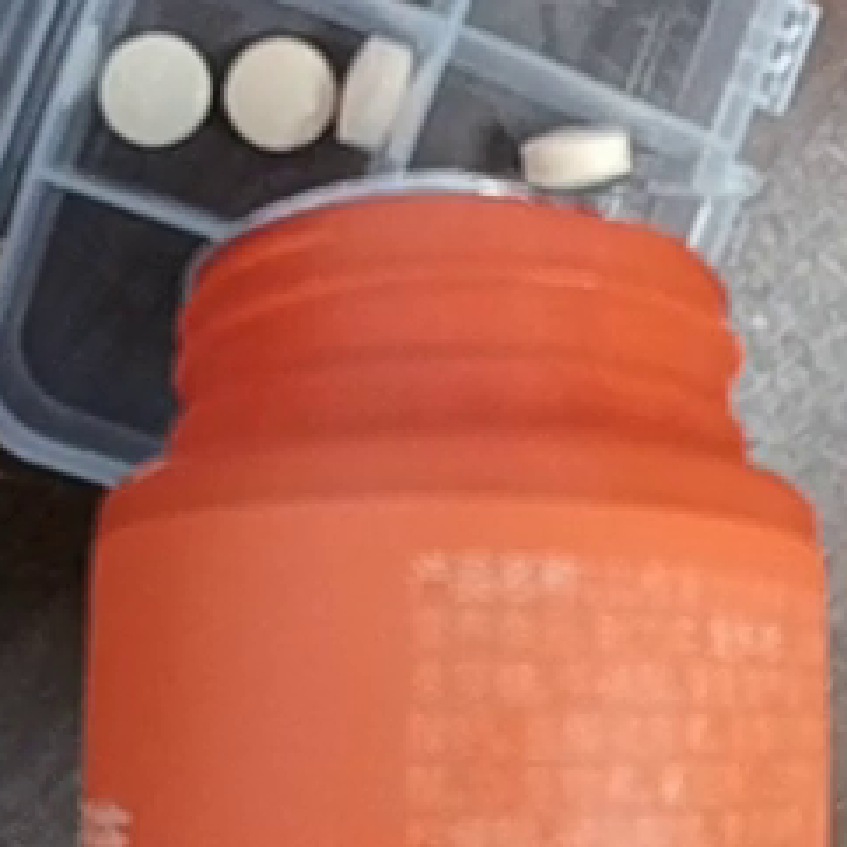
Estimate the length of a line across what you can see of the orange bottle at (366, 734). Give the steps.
Real size ~ 4.6 cm
Edge pixels: (89, 734), (824, 734)
Size in pixels = 824 - 89 = 735 px
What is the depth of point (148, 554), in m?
0.07
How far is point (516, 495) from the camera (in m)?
0.06
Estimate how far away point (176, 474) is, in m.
0.07
